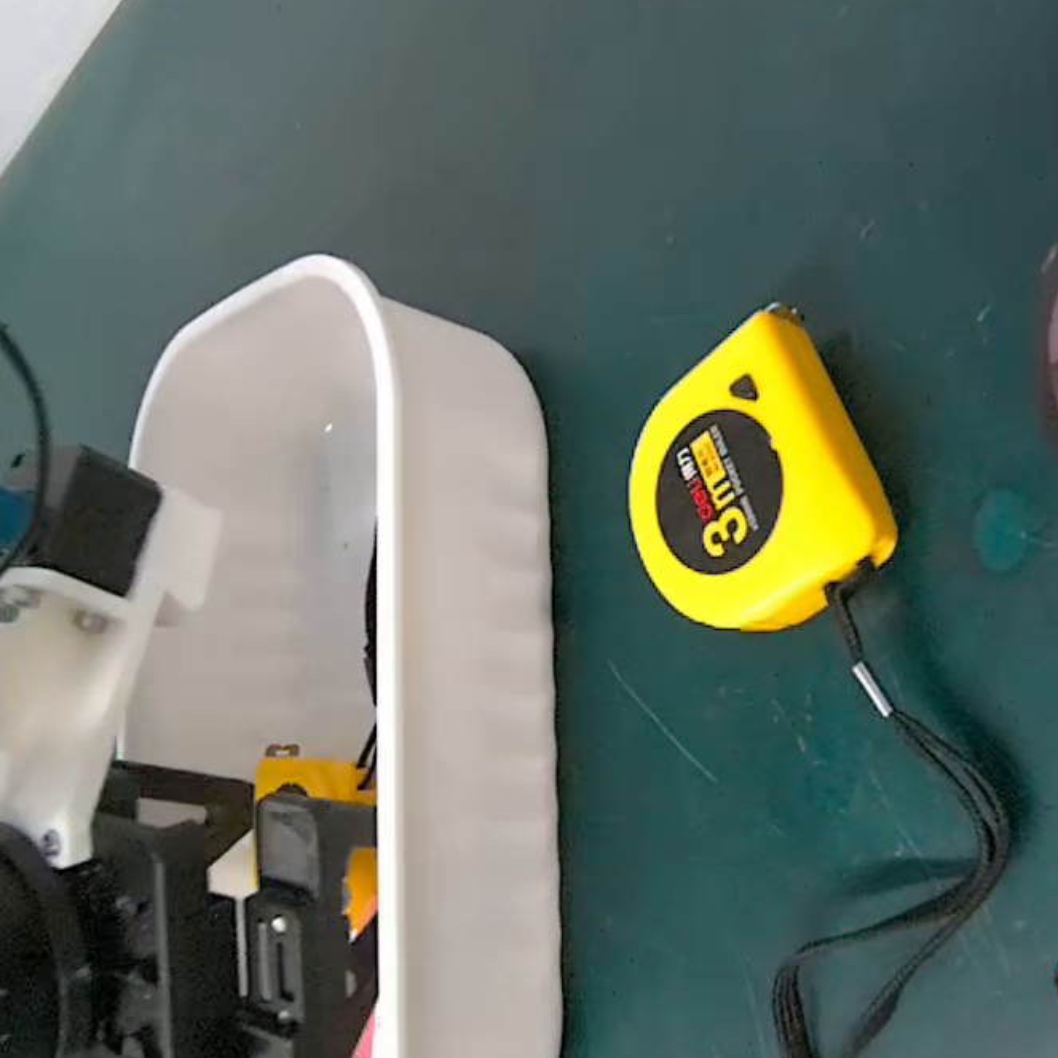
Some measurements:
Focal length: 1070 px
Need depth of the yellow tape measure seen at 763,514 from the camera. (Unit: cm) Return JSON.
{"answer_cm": 23.3}
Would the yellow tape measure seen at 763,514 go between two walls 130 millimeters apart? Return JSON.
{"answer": true}
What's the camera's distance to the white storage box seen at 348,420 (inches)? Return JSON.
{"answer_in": 15.8}
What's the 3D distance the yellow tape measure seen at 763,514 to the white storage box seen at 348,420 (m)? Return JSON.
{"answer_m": 0.216}
